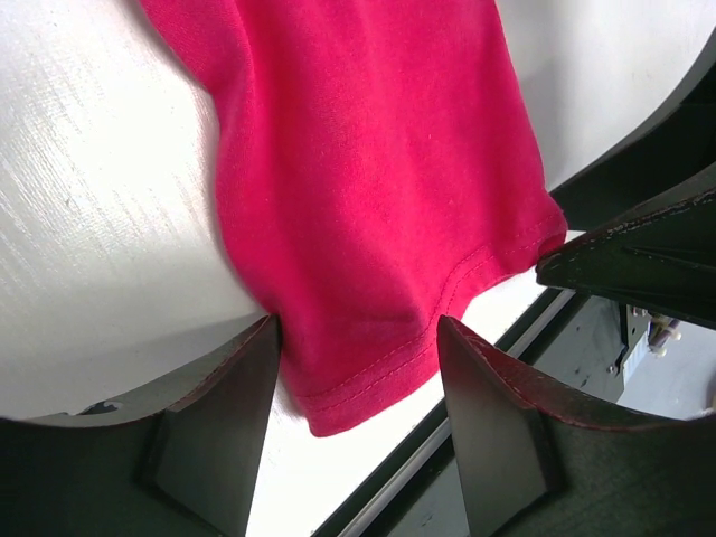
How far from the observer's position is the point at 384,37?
0.146 m

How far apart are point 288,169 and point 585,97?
0.222 m

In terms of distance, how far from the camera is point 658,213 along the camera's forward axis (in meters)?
0.159

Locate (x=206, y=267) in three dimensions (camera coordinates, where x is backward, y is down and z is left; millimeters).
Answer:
(-134, -3, 45)

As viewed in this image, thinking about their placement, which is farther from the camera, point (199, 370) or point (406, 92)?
point (406, 92)

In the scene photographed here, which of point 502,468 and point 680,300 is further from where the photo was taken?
point 680,300

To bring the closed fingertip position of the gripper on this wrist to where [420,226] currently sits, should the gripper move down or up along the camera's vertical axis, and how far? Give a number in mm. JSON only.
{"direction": "up", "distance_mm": 37}

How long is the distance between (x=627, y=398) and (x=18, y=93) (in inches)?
18.74

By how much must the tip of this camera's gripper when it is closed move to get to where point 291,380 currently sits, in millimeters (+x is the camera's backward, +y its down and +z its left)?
(-4, 18, 20)

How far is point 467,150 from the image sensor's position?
7.20 inches

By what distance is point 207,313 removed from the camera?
13.7cm

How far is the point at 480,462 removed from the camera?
0.095 meters

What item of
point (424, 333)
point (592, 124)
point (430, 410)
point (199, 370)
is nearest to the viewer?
point (199, 370)

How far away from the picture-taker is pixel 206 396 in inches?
3.22

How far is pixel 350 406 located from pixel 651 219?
0.432 feet

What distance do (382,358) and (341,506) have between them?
0.084m

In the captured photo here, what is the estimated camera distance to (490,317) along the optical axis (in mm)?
239

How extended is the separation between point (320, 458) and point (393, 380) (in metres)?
0.051

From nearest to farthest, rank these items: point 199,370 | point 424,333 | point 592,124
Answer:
point 199,370
point 424,333
point 592,124

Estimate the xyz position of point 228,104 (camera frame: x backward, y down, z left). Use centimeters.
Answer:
(-12.3, -4.9, 3.5)

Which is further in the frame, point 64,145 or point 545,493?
point 64,145

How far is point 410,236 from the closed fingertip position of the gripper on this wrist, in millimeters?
42

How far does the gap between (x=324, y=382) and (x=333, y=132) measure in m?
0.081

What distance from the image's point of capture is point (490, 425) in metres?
0.087

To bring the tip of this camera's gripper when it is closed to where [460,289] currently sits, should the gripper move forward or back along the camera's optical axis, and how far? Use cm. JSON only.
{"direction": "forward", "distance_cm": 4.3}

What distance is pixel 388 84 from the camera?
0.491 ft

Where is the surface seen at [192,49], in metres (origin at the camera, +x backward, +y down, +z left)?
(-0.115, -0.061, 0.042)
